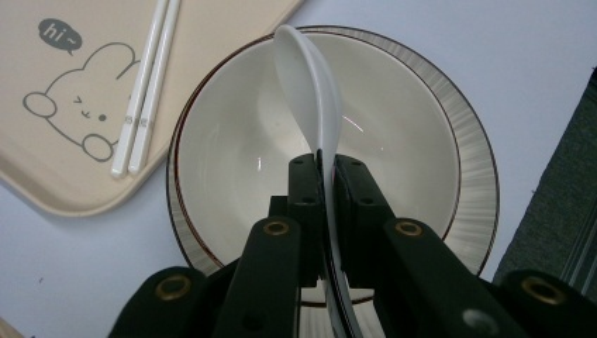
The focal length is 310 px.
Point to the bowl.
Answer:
[451,120]

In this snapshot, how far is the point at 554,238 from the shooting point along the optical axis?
87.5 cm

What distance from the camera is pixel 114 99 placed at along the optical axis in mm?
195

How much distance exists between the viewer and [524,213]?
206mm

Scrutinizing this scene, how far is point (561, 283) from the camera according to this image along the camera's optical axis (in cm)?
5.7

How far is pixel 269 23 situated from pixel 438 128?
5.79 inches

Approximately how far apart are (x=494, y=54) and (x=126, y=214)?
286 mm

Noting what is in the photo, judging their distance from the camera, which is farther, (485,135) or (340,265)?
(485,135)

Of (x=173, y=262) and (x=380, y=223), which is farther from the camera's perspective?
(x=173, y=262)

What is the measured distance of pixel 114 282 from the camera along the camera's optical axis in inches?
6.78

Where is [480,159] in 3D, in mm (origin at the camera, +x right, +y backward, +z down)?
(107, -179, -5)

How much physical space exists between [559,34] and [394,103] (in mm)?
208

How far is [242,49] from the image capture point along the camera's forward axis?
0.133m

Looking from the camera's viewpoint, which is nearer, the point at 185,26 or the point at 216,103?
the point at 216,103

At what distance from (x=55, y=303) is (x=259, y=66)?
169mm

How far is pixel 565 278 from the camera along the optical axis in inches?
33.53

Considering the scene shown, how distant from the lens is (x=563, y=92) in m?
0.235

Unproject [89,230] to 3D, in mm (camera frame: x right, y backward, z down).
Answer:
(-121, -177, 36)
